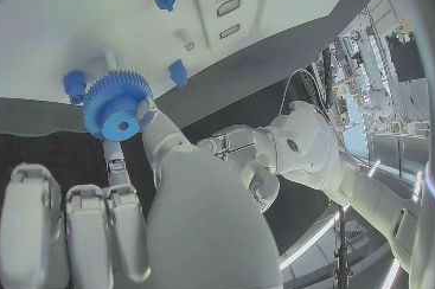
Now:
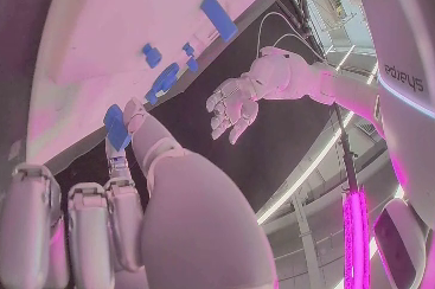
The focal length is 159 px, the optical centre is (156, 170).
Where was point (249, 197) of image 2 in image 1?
hidden
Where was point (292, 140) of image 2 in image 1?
[275, 233]
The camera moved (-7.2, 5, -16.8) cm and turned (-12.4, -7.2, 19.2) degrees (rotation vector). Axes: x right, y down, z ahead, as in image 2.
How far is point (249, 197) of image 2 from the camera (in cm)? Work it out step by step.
Same point in image 1: hidden, so can't triangulate
Depth by eye ≈ 117.7 cm
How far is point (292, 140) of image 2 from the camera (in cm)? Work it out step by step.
Same point in image 1: (275, 233)
Lens distortion: too large to triangulate
Depth by eye ≈ 104.9 cm
